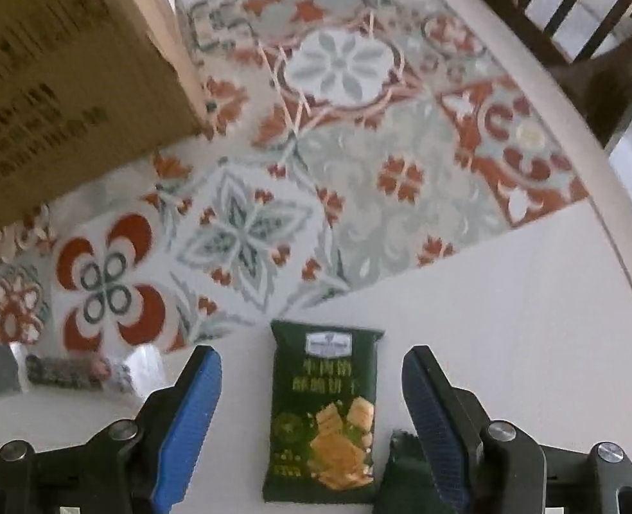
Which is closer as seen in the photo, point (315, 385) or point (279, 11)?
point (315, 385)

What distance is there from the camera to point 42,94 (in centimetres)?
15.1

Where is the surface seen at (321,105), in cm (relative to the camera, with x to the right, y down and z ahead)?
(0.3, -9.2, 22.9)

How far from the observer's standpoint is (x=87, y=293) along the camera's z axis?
0.209m

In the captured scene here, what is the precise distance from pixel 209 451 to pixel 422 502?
10.3cm

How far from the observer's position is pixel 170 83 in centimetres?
18.4

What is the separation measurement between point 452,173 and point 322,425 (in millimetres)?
145

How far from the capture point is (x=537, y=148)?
204 mm

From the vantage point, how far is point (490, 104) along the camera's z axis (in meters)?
0.217

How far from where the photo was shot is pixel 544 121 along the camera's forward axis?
20.8 centimetres

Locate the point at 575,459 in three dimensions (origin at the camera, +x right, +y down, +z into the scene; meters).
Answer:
(0.059, 0.046, 0.067)

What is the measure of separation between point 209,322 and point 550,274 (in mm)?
179

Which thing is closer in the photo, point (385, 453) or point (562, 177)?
point (385, 453)

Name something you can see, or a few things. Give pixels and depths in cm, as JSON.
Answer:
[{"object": "white table", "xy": [531, 255], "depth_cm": 18.5}, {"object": "green cracker packet", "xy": [322, 416], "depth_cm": 16.3}]

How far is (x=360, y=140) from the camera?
218 mm

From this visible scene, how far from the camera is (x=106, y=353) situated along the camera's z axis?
19.6cm

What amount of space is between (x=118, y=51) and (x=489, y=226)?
20.4 centimetres

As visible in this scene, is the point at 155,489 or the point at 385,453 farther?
the point at 385,453
